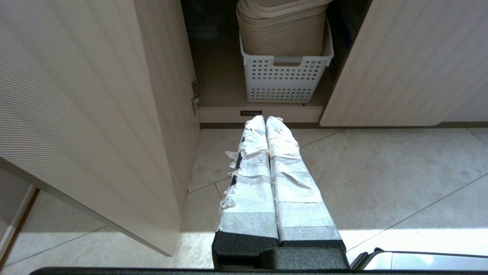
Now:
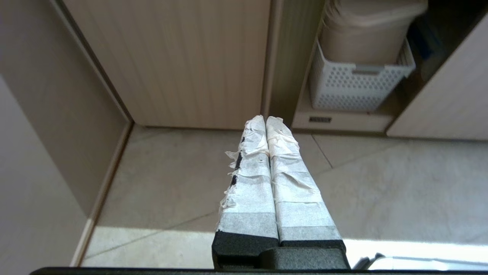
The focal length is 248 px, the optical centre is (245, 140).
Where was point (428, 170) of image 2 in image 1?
[362, 158]
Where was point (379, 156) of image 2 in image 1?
[315, 147]
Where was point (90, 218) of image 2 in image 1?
[11, 225]
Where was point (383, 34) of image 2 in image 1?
[296, 24]
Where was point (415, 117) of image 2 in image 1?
[342, 106]
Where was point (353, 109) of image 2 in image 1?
[288, 100]
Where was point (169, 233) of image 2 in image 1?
[95, 235]
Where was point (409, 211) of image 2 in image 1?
[339, 200]
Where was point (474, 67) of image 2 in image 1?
[380, 55]
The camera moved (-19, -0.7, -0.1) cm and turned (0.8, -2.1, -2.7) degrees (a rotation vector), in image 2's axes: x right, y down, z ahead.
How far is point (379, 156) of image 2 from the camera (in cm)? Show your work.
Match in image 1: (315, 147)
Lens distortion: small
With the camera's turn undone = (315, 147) rotated by (-0.8, 2.1, 2.7) degrees = (324, 154)
Parallax in x = 324 − 379 = -55 px
Pixels from centre = 324 − 245 = 79 px
Depth = (focal length × move right − pixels from centre × move ahead) ÷ parallax = (248 × (-19) − 79 × (-0.1)) ÷ (-55) = (-4712 − (-7.9)) ÷ (-55) = -4704.1 ÷ (-55) = 85.5 cm
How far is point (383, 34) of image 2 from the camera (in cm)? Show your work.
Match in image 1: (296, 24)
Lens distortion: small
With the camera's turn undone = (296, 24) rotated by (-0.8, 2.1, 2.7) degrees = (311, 30)
Parallax in x = 311 − 383 = -72 px
Pixels from centre = 311 − 245 = 66 px
Depth = (focal length × move right − pixels from centre × move ahead) ÷ parallax = (248 × (-19) − 66 × (-0.1)) ÷ (-72) = (-4712 − (-6.6)) ÷ (-72) = -4705.4 ÷ (-72) = 65.4 cm
